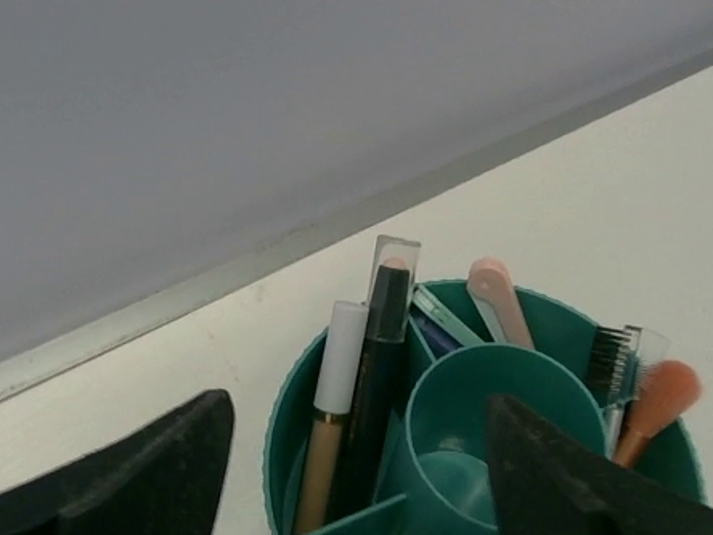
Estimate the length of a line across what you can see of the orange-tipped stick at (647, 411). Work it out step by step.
Real size ~ 3.5 cm
Endpoints: (620, 440), (690, 368)
Size in the image = sqrt((690 - 620)**2 + (440 - 368)**2) = 100 px
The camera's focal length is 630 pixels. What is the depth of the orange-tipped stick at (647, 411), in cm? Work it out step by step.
Depth = focal length * real size / size in the image = 630 * 3.5 / 100 = 22.1 cm
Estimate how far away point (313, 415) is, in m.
0.225
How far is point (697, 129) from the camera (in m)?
0.463
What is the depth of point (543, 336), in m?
0.251
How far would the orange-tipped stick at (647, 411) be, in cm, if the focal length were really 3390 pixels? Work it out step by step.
Depth = focal length * real size / size in the image = 3390 * 3.5 / 100 = 118.7 cm
